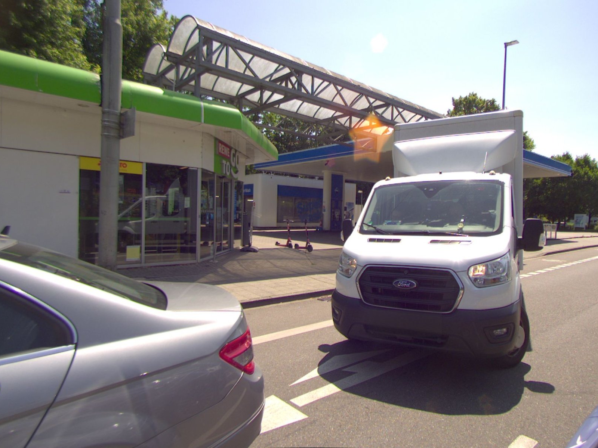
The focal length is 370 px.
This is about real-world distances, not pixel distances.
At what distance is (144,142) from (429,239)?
736 cm

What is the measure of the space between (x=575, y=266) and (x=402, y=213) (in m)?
10.6

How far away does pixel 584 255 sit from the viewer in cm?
1631

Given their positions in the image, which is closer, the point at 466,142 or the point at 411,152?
the point at 466,142

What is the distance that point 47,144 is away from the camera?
7.70 metres

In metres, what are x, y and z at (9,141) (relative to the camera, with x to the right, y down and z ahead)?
(-5.54, -1.53, 7.34)

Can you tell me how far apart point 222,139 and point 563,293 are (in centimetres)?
929

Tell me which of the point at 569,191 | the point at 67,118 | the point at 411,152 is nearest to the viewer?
the point at 411,152

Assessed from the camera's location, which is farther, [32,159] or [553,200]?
[553,200]

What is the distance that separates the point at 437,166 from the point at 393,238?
2311 mm

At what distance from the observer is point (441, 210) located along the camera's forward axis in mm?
6124

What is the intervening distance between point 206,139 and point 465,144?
671cm

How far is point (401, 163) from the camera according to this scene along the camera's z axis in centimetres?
625

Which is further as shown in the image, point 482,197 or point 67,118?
point 67,118

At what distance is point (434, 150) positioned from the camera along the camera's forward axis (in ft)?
19.4

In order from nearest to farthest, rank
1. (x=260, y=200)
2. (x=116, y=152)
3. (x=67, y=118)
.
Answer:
(x=67, y=118), (x=116, y=152), (x=260, y=200)

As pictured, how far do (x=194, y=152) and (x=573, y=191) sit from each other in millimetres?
60094

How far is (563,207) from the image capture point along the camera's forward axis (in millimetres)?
53026

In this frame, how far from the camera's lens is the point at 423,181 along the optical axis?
193 inches

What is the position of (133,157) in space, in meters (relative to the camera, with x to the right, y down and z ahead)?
(-3.82, -1.47, 8.72)

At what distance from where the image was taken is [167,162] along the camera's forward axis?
30.1ft

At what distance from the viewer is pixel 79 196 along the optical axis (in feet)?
26.7

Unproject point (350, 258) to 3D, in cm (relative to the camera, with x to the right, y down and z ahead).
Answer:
(59, 38, 423)
